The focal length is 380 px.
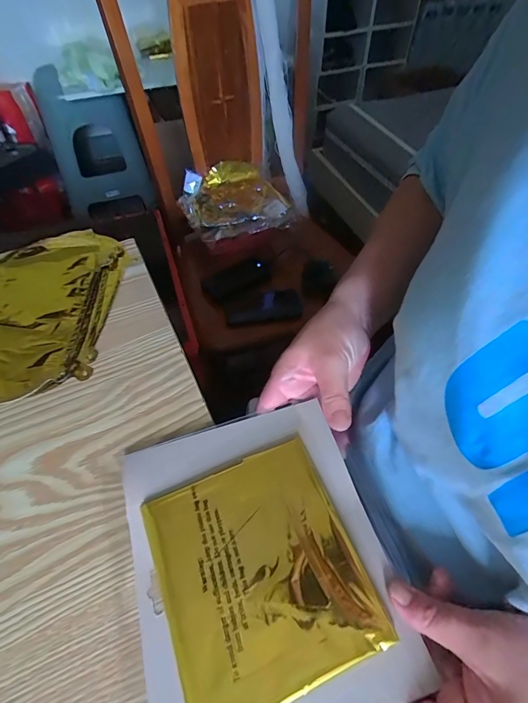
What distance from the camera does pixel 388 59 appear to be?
2.17 meters

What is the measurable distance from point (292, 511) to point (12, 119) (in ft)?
7.00

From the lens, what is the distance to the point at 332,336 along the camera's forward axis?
30.8cm

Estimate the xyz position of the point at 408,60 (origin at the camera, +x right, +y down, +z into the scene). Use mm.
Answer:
(840, -1697, 2237)

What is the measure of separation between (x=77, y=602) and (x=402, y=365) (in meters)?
0.26

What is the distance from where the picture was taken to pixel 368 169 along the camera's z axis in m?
1.94

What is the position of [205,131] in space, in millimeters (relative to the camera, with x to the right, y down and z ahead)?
(-146, -551, 960)

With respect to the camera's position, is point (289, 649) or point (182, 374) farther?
point (182, 374)

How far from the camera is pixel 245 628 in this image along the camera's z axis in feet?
0.76

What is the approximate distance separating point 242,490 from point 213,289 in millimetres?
631

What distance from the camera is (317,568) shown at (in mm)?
255

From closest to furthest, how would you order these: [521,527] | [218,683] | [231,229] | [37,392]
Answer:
[521,527]
[218,683]
[37,392]
[231,229]

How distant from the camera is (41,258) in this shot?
446mm

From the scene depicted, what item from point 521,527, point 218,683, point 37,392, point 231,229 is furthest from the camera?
point 231,229

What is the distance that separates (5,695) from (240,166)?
1.06 meters

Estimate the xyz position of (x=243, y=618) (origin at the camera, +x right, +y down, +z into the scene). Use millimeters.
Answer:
(-12, 163, 235)

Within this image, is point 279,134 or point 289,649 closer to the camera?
point 289,649

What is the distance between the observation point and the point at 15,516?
0.28m

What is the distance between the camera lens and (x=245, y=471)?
11.38 inches

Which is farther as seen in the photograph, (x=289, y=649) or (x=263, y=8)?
(x=263, y=8)

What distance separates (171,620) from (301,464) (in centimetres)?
13.1

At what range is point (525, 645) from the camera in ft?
0.66

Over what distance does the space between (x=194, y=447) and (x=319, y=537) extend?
11.5cm
